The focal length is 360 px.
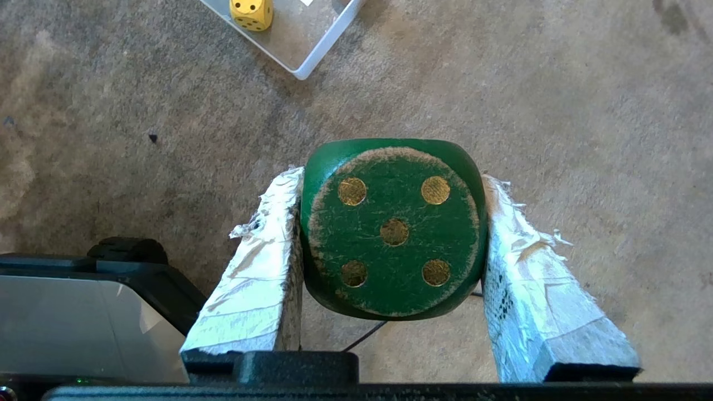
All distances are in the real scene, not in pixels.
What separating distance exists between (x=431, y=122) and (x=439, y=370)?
1.347ft

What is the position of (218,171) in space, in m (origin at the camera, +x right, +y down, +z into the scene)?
(-0.223, -0.050, 0.576)

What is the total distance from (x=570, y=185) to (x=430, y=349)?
357 millimetres

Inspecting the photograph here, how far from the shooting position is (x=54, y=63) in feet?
1.874

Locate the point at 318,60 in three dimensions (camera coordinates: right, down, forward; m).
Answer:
(-0.057, -0.212, 0.534)

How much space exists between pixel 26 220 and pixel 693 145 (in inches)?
43.74

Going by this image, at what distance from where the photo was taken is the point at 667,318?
0.605 meters

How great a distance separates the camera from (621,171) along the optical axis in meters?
0.587

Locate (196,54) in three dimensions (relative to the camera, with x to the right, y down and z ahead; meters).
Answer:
(-0.257, -0.238, 0.571)

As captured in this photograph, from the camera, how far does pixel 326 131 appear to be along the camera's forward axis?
1.887ft

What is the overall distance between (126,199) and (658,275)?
0.898m

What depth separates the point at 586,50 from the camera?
0.579 metres

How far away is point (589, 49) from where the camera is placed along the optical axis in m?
0.579

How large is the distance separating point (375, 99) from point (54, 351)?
0.521 metres

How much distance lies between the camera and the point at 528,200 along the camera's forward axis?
1.909 ft

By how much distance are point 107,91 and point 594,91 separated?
0.794m

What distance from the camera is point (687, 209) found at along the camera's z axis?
0.595 meters

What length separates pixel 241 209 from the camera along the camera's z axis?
0.577 m
